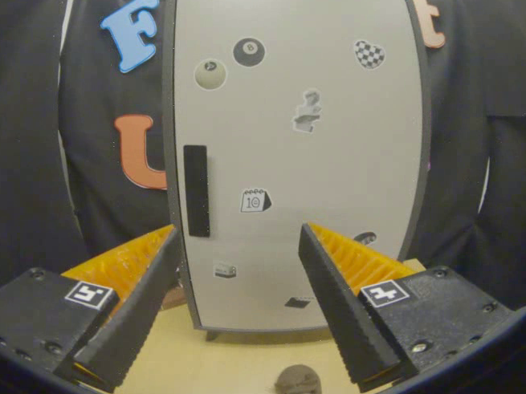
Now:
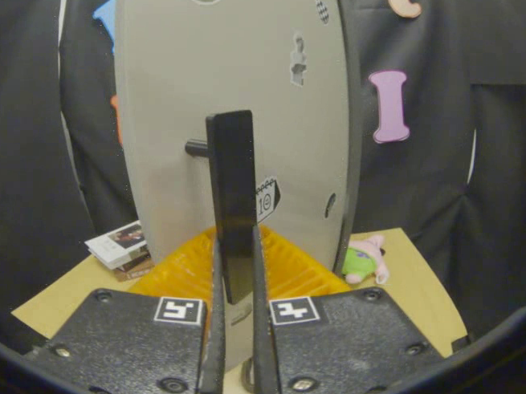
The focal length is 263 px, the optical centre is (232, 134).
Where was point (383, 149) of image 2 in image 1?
hidden
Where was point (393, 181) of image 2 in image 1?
hidden
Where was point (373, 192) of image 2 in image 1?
hidden
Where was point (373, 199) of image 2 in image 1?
hidden
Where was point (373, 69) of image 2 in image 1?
hidden
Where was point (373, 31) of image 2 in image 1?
hidden
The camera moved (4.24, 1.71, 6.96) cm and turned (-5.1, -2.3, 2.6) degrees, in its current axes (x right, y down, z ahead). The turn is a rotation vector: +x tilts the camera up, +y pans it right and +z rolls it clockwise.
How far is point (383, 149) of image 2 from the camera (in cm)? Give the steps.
In image 1: hidden, so can't triangulate
Estimated depth ≈ 41.7 cm
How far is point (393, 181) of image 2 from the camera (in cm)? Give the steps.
In image 1: hidden, so can't triangulate
Estimated depth ≈ 42.2 cm
